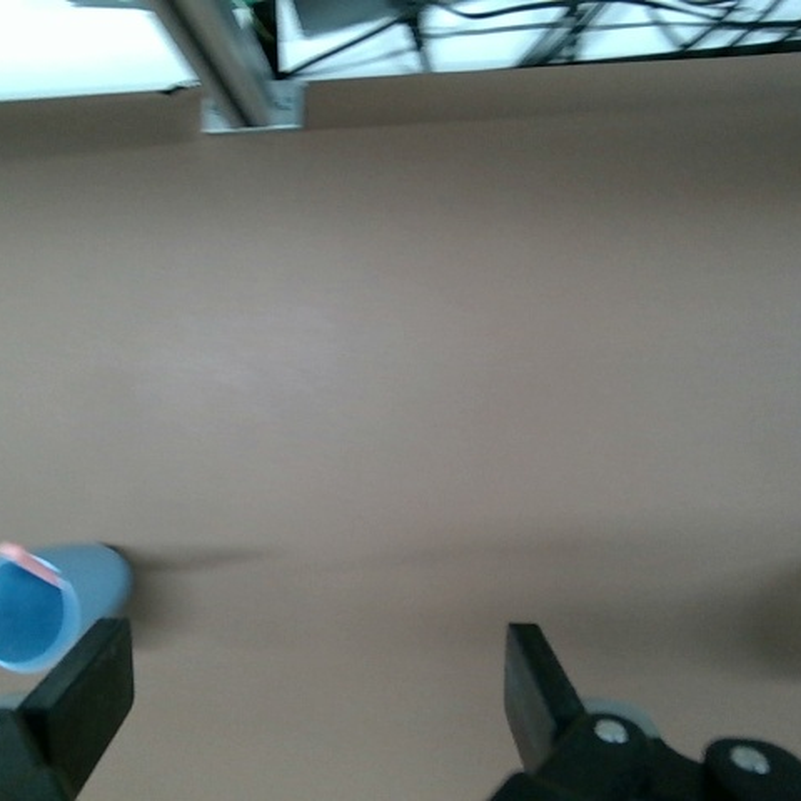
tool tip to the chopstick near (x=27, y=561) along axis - 26.6 cm
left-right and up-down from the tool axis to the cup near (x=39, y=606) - Left by 23.5 cm, then down by 13.0 cm
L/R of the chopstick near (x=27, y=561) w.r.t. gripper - Left
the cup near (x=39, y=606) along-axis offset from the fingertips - 30.9 cm
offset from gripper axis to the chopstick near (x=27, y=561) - Left by 21.8 cm, then down by 7.9 cm
